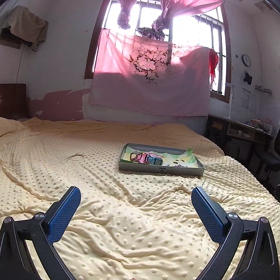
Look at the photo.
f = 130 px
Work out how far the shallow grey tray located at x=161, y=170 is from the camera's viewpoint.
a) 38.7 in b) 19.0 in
b) 19.0 in

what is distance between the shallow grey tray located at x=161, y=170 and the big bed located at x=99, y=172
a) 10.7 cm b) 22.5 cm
b) 22.5 cm

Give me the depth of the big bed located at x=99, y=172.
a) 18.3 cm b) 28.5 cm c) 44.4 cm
c) 44.4 cm

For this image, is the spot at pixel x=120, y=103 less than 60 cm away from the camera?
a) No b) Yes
a) No

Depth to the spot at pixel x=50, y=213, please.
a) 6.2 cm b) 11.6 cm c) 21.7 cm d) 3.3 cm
a) 6.2 cm

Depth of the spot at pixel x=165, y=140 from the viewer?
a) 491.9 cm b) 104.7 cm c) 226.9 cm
b) 104.7 cm

